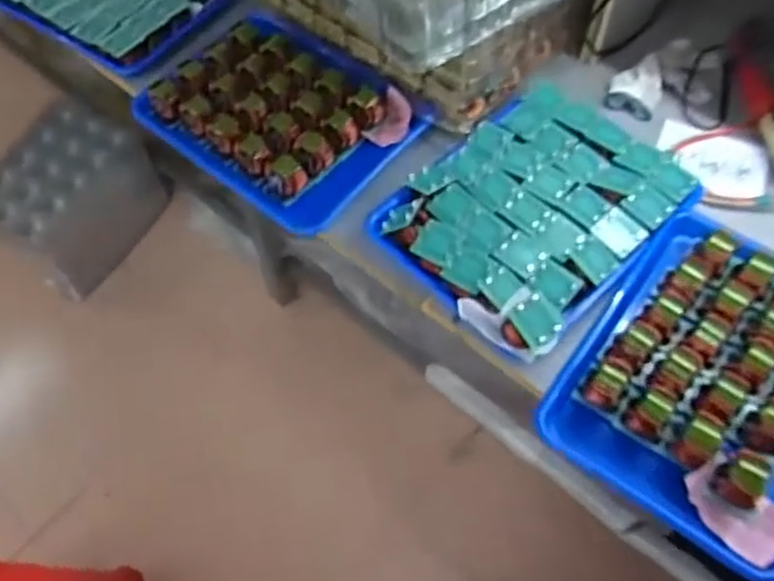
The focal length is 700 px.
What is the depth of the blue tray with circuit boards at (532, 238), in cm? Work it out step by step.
Edge pixels: (628, 132), (456, 314)
True span ≈ 28.5 cm
Span in the image = √((628 − 456)² + (314 − 132)²) = 250 px
Depth = focal length × true span ÷ span in the image = 700 × 28.5 ÷ 250 = 79.8 cm
